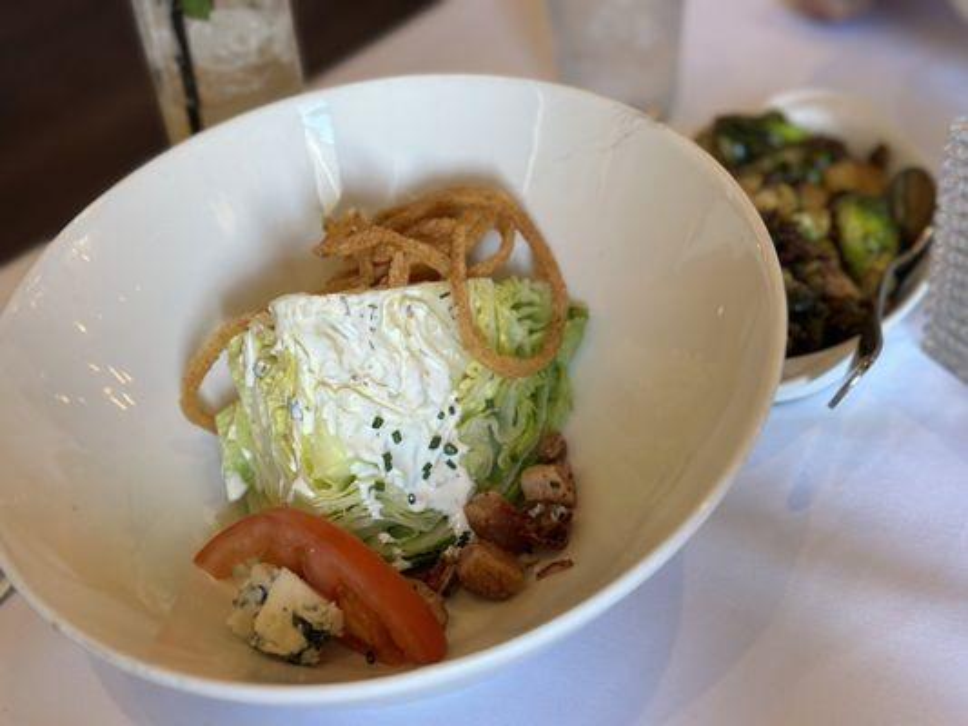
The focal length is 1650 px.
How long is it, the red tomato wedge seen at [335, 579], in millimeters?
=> around 79 mm
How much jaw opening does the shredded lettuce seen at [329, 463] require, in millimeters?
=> Maybe 103 mm.
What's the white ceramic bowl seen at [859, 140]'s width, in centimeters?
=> Around 12.7 cm, I'd say.
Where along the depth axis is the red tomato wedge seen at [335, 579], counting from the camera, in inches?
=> Approximately 21.1 in.
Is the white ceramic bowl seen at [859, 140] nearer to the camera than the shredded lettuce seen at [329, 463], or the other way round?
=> I'd say the shredded lettuce.
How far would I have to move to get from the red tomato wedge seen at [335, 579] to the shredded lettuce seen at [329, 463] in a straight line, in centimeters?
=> Somewhere around 5.4 cm.
